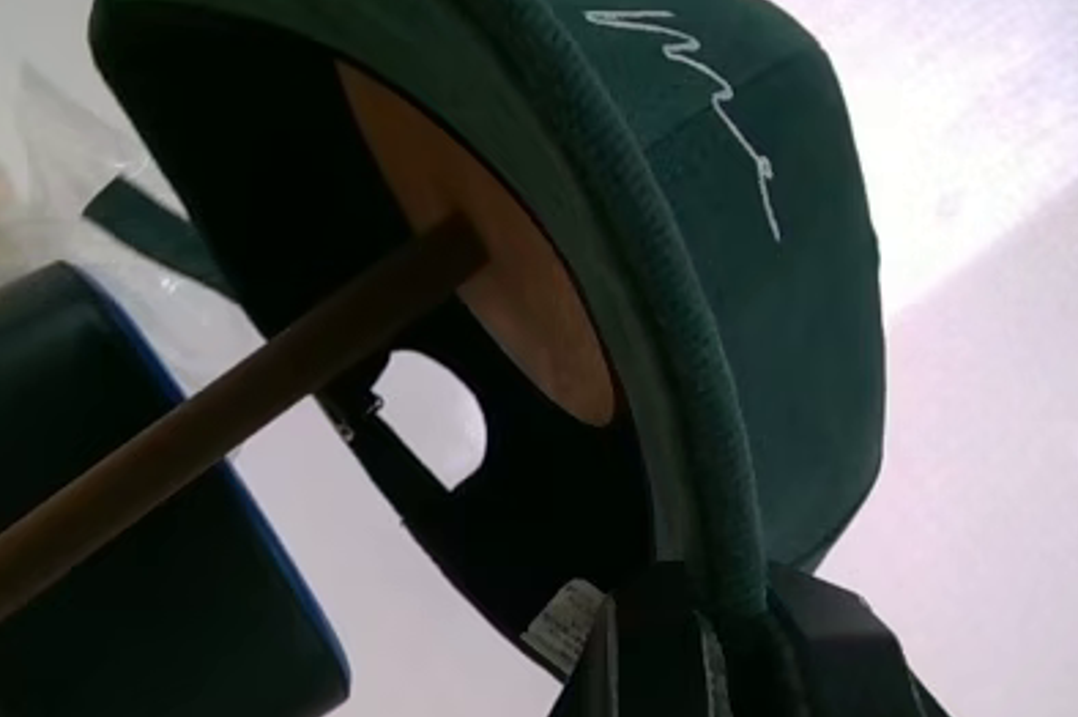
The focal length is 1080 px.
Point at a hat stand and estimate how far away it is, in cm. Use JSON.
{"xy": [91, 526], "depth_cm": 19.3}
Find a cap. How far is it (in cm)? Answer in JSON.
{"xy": [581, 171], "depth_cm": 7.9}
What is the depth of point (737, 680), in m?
0.087
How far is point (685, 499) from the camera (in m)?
0.086
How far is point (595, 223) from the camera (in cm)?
8.0
